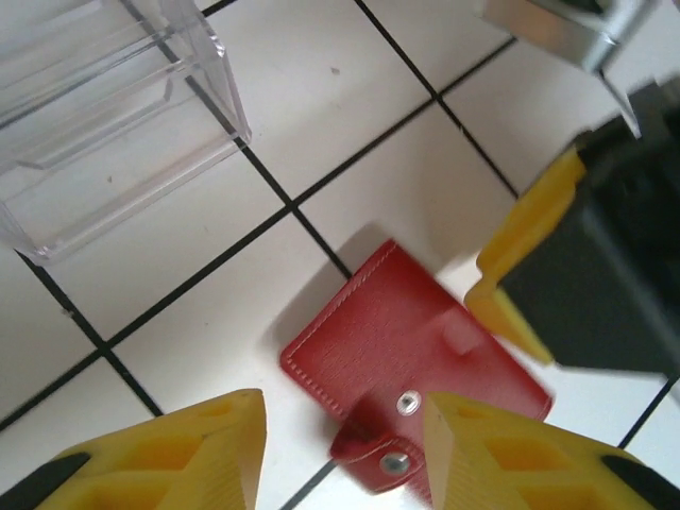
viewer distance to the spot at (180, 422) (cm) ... 7.4
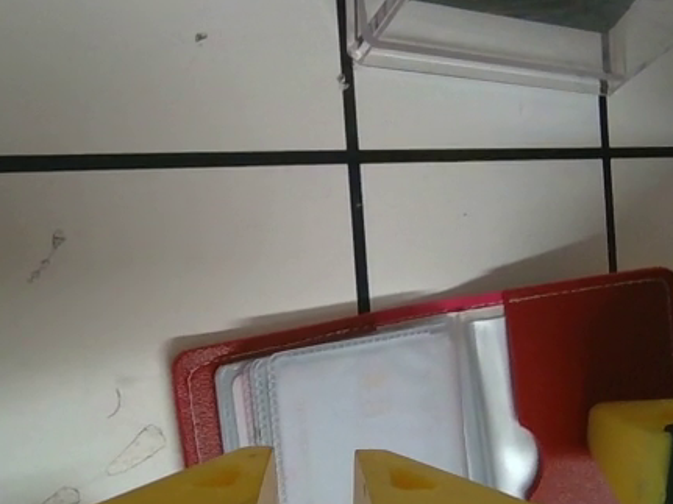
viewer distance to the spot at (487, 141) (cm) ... 19.6
